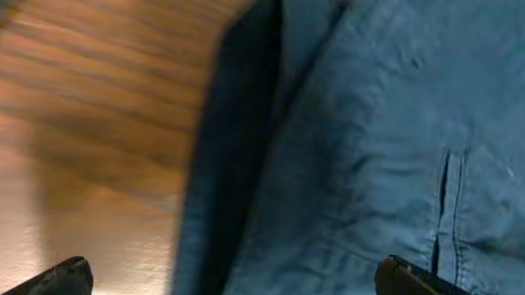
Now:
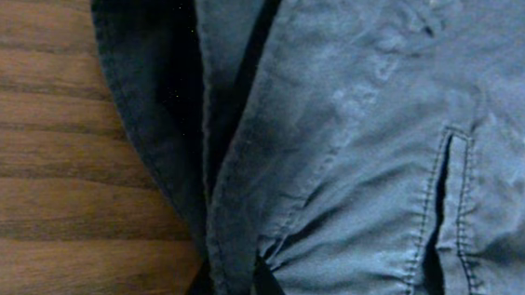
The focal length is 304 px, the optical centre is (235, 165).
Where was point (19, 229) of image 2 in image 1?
[157, 156]
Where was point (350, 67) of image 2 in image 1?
[369, 99]
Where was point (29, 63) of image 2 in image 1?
[181, 67]
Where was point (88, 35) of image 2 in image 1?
[213, 57]
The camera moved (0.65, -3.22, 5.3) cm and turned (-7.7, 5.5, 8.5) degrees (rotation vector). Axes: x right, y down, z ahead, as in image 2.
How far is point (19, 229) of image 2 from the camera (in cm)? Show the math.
Same point in image 1: (157, 156)
Lens distortion: small
Corrected for the turn = (157, 156) rotated by (7.7, -5.5, -8.5) degrees = (120, 128)
Parallax in x = 120 − 19 = 101 px
Pixels from centre = 120 − 235 = -115 px
Depth = (focal length × move right − pixels from centre × move ahead) ÷ parallax = (304 × 0.65 − (-115) × 5.3) ÷ 101 = (197.6 − (-609.5)) ÷ 101 = 807.1 ÷ 101 = 8.0 cm
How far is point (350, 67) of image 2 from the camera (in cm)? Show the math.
Same point in image 1: (369, 99)
Lens distortion: small
Corrected for the turn = (369, 99) rotated by (7.7, -5.5, -8.5) degrees = (326, 41)
Parallax in y = 41 − 67 = -26 px
Pixels from centre = 41 − 165 = -124 px
Depth = (focal length × move down − pixels from centre × move ahead) ÷ parallax = (304 × (-3.22) − (-124) × 5.3) ÷ (-26) = (-978.88 − (-657.2)) ÷ (-26) = -321.68 ÷ (-26) = 12.4 cm
